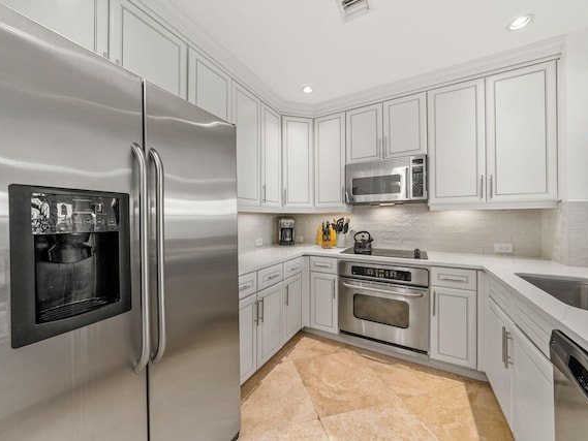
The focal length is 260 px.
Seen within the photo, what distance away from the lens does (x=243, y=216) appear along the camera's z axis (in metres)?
2.75

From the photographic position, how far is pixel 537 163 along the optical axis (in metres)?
2.05

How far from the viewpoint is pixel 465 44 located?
1.99 m

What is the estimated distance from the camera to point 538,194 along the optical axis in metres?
2.04

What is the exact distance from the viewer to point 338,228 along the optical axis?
2945 millimetres

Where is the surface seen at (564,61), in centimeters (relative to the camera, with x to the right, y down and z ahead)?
(193, -114, 190)

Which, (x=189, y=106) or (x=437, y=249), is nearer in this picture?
(x=189, y=106)

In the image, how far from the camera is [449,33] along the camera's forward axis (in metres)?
1.86

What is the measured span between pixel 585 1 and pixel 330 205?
7.23 ft

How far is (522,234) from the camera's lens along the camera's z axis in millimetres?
2358

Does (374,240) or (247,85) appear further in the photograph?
(374,240)

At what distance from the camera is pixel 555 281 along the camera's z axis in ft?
5.12

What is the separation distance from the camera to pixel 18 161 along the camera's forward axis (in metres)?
0.59

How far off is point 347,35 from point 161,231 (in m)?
1.87

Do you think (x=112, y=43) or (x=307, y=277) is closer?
(x=112, y=43)

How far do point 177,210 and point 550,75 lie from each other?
278 cm

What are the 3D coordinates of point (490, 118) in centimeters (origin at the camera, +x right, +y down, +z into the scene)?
(163, -85, 219)

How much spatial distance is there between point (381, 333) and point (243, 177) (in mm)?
1839

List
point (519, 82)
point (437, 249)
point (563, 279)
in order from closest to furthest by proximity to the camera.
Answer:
point (563, 279) < point (519, 82) < point (437, 249)

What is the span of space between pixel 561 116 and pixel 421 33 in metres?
1.19

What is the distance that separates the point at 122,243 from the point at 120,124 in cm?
38

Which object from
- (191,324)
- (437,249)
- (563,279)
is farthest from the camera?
(437,249)

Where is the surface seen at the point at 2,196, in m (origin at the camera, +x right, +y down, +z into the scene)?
(-0.66, -0.05, 0.56)
